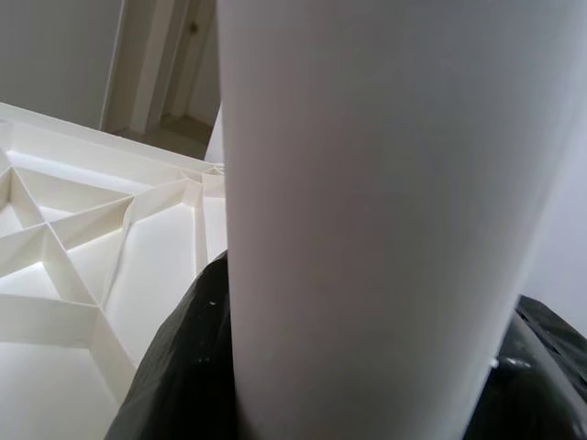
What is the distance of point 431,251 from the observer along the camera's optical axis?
0.049 meters

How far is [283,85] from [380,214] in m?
0.020

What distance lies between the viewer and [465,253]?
50 mm

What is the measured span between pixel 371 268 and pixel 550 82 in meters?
0.031

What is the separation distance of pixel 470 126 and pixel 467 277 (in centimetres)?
2.1

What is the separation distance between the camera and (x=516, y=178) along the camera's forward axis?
47mm

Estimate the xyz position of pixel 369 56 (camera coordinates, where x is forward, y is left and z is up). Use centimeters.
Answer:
(4.1, -0.8, 1.8)

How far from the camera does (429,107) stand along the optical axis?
42 mm

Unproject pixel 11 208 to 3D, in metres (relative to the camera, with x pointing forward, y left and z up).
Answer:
(0.314, 0.241, 0.006)

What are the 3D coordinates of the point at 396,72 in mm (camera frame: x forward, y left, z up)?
(42, -12, 16)

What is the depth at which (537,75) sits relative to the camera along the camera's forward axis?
42mm

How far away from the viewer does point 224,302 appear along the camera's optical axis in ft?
0.218

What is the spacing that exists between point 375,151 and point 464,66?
0.013m

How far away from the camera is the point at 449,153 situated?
0.144ft

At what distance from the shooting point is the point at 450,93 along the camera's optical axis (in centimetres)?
4.2

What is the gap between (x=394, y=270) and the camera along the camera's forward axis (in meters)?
0.050

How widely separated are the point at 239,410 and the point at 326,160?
43 millimetres

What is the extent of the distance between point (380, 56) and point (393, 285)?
2.9cm
